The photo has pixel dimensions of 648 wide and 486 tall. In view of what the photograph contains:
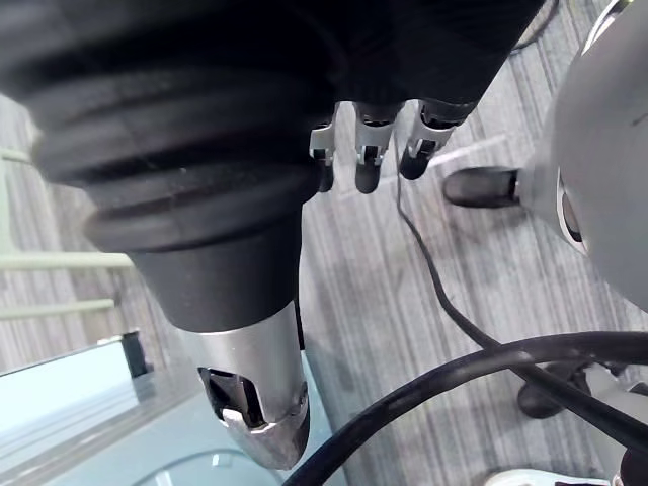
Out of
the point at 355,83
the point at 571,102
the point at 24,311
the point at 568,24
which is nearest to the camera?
the point at 355,83

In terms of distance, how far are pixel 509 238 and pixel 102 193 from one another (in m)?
0.620

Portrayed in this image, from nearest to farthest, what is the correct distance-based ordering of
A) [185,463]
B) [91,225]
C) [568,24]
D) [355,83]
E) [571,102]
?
[91,225] → [355,83] → [571,102] → [185,463] → [568,24]

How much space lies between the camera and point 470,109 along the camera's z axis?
108mm

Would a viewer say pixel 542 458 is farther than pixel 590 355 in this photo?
Yes

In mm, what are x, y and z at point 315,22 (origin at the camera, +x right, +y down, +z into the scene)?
(0, -39, 51)

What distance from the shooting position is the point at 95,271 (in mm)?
903

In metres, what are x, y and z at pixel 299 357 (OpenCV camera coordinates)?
(-0.005, 0.027, 0.080)

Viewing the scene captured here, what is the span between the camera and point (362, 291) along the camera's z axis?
621 mm

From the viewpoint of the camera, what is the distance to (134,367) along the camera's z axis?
0.802m

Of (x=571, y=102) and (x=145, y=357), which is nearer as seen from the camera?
(x=571, y=102)

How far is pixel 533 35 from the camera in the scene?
51.4 centimetres

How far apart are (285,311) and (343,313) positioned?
0.581 meters

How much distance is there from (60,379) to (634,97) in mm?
943

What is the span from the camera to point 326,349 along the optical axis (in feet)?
2.132

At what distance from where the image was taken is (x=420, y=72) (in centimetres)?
7.8

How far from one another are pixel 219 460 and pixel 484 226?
55.2 centimetres

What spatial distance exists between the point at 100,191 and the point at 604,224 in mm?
260

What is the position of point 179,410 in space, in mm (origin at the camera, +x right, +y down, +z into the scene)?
(-165, 186, 367)

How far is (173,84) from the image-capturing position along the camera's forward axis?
4.2 cm

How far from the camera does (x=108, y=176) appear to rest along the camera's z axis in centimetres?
4.7

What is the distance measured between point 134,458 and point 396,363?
45.4 cm

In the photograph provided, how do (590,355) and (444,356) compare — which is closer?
(590,355)
